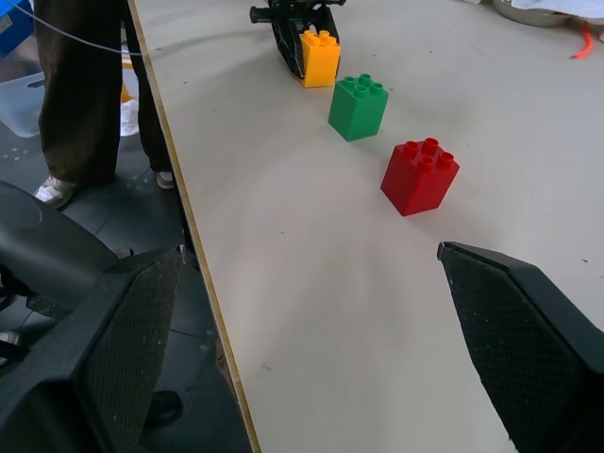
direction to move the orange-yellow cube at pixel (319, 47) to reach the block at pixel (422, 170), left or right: right
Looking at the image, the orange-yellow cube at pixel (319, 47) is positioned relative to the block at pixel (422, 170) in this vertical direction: up.
